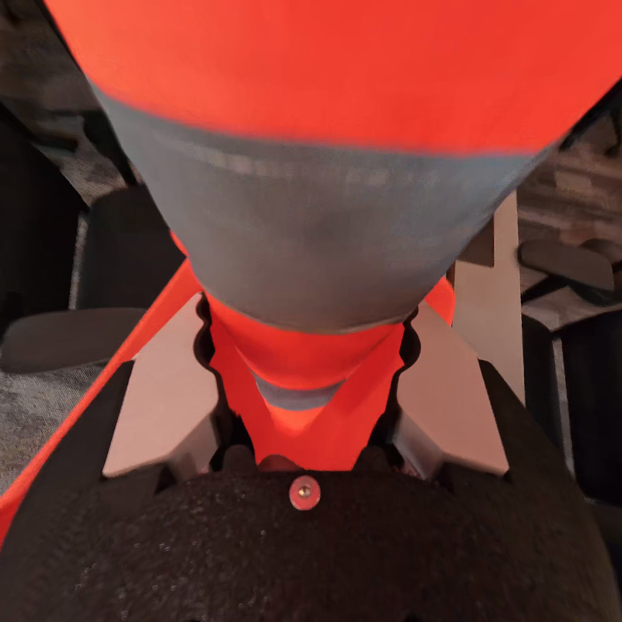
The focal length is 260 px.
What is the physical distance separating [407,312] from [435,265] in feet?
0.094

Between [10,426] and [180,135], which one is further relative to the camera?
[10,426]

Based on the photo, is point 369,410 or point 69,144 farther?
point 69,144

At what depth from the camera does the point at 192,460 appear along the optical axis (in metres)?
0.064

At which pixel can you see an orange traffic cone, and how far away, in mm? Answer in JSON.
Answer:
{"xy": [303, 84], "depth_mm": 38}

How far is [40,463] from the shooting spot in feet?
0.715

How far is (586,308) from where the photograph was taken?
1386mm

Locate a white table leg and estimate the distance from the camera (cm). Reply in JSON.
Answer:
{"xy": [488, 303], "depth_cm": 59.5}

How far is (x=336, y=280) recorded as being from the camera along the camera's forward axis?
0.068 metres

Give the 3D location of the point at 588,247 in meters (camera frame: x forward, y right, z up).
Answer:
(1.413, 1.501, 0.345)

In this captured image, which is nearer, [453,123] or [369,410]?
[453,123]

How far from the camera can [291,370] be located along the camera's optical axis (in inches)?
4.89

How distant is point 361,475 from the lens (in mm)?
52

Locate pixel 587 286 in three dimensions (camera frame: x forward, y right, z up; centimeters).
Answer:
(61.6, 65.3, 5.9)

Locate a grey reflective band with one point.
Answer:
(303, 235)

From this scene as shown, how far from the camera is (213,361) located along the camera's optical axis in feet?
0.935

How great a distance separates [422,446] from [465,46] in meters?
0.075

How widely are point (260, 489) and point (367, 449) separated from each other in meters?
0.025

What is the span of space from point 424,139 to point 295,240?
0.030m

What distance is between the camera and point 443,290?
0.969 feet
